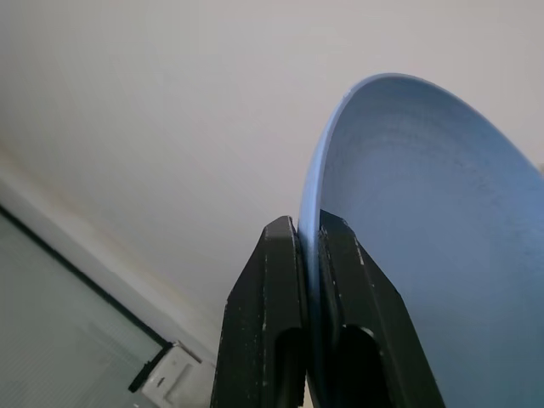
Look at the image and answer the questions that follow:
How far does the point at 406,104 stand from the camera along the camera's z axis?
6.14 inches

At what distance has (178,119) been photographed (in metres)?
0.85

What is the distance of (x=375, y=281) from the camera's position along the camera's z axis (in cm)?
6.7

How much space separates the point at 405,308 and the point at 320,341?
0.059 feet

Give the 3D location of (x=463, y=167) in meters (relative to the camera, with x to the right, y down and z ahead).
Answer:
(0.108, -0.021, 0.184)

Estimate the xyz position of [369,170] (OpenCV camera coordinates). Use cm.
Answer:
(4.3, -1.5, 14.2)

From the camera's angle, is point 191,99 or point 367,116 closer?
point 367,116

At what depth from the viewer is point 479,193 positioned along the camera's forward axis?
188 mm

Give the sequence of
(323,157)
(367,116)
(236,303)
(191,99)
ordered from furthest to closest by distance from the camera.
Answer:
(191,99) > (367,116) > (323,157) > (236,303)

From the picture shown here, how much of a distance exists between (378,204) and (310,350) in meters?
0.09

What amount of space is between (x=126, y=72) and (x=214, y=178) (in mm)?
349

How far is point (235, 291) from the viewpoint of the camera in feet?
0.22

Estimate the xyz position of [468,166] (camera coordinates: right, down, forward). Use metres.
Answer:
(0.112, -0.022, 0.186)

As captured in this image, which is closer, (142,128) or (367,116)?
(367,116)

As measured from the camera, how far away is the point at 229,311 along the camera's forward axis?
0.06 m

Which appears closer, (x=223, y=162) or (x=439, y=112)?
(x=439, y=112)

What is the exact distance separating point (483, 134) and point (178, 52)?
72.8 cm

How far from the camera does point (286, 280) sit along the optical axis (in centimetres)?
6.7

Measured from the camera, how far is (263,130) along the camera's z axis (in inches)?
30.07

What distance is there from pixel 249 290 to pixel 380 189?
96 millimetres

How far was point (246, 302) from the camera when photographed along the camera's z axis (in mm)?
65

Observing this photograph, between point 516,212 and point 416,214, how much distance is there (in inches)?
3.25

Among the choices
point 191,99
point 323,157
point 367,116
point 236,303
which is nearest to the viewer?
point 236,303
